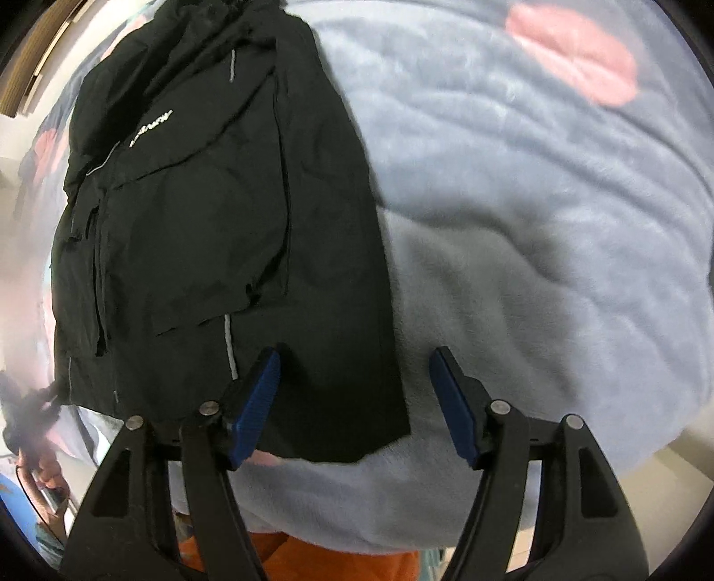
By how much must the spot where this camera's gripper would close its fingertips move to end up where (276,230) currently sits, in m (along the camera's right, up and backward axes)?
(-0.040, 0.065, -0.002)

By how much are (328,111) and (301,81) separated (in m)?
0.036

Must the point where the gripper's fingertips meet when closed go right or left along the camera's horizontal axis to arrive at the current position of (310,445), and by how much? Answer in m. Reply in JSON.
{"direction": "left", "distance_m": 0.023}

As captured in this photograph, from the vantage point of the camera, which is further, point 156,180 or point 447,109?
point 156,180

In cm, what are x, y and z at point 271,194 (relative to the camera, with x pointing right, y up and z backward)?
(-4.2, 4.9, -13.2)

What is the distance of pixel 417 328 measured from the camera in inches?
4.65

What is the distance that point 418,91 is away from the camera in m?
0.127

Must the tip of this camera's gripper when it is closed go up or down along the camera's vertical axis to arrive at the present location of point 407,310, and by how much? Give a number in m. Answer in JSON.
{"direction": "up", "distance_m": 0.027}

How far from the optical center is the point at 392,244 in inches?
4.87

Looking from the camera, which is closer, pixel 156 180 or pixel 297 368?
pixel 297 368

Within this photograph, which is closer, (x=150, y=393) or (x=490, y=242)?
(x=490, y=242)

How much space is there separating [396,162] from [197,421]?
138mm

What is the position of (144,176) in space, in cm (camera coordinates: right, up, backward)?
(-17.3, 9.3, -16.3)

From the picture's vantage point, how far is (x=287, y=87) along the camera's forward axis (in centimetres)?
13.5

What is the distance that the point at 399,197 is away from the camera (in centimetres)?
12.5

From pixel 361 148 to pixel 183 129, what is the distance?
0.151 metres

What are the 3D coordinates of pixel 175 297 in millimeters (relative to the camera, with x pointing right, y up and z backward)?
(-109, -6, -141)

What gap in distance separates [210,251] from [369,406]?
0.116 meters

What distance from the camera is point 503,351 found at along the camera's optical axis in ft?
0.353

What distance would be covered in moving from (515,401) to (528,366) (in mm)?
17

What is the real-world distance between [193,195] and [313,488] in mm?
187

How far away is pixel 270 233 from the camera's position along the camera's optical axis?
131 mm

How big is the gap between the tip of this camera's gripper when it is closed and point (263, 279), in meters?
0.062

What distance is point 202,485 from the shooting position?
4.4 centimetres

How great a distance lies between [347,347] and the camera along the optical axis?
4.69 inches
